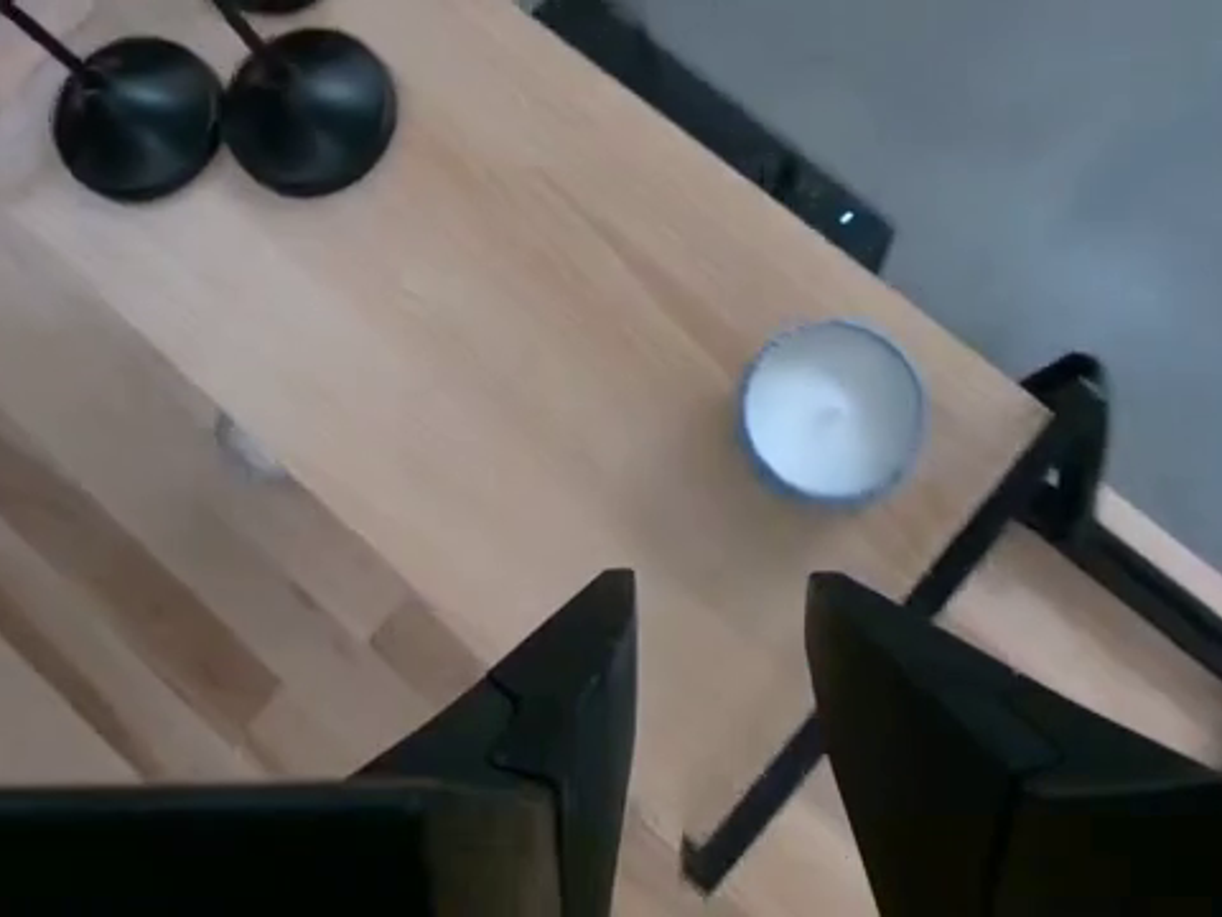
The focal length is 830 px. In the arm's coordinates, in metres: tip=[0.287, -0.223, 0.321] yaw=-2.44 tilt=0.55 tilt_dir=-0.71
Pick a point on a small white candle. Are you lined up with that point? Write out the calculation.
Small white candle: at (831, 406)
Going straight down, the gripper lands at: (742, 609)
Gap right in the image ≈ 0.029 m
Gap up in the image ≈ 0.066 m
Image right, in the arm's axes = (cos(yaw), sin(yaw)) = (cos(-2.44), sin(-2.44)) = (-0.764, -0.645)
Image up, in the arm's axes = (-sin(yaw), cos(yaw)) = (0.645, -0.764)
Move = gap right * image right + gap up * image up = 0.029 * (-0.764, -0.645) + 0.066 * (0.645, -0.764) = (0.020, -0.069) m
Target = tip + move = (0.287, -0.223) + (0.020, -0.069) = (0.307, -0.292) m
Length of the move = sqrt(0.020^2 + (-0.069)^2) = 0.072 m
Lined up (within 0.02 m)? 0.072 >= 0.02, so no
